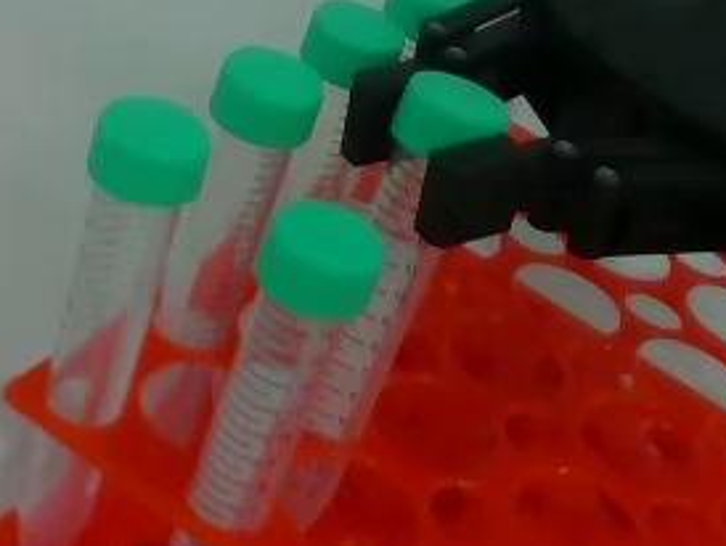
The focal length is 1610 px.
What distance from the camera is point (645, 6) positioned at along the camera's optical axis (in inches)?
13.25

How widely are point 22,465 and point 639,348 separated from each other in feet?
0.56

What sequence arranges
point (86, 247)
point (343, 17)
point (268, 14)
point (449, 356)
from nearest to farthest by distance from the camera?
point (86, 247)
point (343, 17)
point (449, 356)
point (268, 14)

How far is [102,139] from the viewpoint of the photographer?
0.27 metres

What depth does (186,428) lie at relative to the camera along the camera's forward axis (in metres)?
0.32

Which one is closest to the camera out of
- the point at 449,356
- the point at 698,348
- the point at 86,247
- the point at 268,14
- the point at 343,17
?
the point at 86,247

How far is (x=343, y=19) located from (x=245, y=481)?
10.1cm

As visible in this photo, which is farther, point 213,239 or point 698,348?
point 698,348

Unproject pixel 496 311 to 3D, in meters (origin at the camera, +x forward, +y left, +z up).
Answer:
(0.403, -0.033, -0.010)

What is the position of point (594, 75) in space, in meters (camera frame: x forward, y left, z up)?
(0.322, -0.046, 0.039)

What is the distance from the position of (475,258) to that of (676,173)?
0.409ft

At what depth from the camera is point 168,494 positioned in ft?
0.99

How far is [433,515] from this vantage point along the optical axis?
1.060ft

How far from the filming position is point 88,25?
53.6cm

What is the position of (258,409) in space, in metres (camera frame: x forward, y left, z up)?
(0.287, 0.019, -0.024)

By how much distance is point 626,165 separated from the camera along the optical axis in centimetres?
30.1

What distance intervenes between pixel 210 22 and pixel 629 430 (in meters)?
0.25

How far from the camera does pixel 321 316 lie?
0.27 meters

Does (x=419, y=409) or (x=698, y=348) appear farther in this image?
(x=698, y=348)

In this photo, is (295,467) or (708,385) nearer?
(295,467)

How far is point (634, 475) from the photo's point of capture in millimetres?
371

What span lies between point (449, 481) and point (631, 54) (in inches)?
3.68

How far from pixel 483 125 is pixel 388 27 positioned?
48 millimetres
